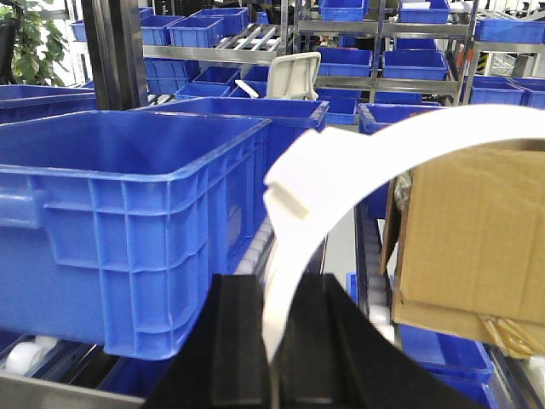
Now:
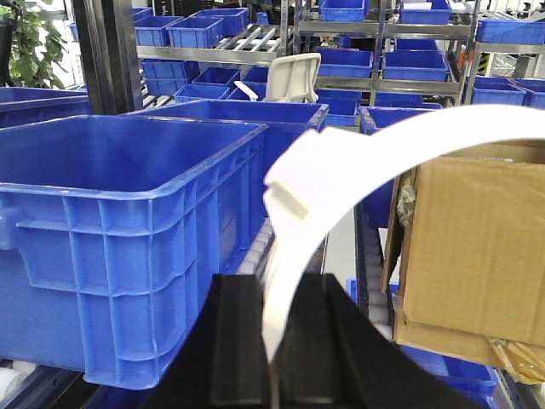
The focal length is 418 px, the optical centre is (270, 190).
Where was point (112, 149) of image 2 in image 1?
[121, 143]
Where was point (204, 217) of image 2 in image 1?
[214, 203]
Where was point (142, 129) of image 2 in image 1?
[150, 124]
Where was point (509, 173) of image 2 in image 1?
[498, 159]
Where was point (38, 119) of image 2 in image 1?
[48, 114]
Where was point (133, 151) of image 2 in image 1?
[140, 145]
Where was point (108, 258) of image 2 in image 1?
[129, 236]
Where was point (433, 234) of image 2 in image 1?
[427, 217]
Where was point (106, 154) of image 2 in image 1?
[115, 148]
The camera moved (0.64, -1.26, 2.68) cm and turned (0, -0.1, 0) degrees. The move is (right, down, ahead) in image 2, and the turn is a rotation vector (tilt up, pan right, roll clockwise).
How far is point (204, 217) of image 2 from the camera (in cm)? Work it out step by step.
In image 1: (214, 203)
Lens distortion: small
With the camera's turn undone = (214, 203) rotated by (0, 0.1, 0) degrees = (215, 203)
Disparity in y = 203 - 217 = -14 px
Pixels from centre = 203 - 190 = 13 px
Depth = (focal length * move down - pixels from centre * move ahead) / disparity = (418 * (-1.26) - 13 * 2.68) / (-14) = (-526.68 - 34.84) / (-14) = -561.52 / (-14) = 40.1 cm
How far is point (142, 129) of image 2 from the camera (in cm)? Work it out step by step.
In image 1: (150, 124)
Lens distortion: small
With the camera's turn undone = (150, 124) rotated by (0, 0.1, 0) degrees = (151, 124)
Disparity in x = 151 - 142 = 9 px, too small to triangulate
Depth by eye ~ 71.7 cm
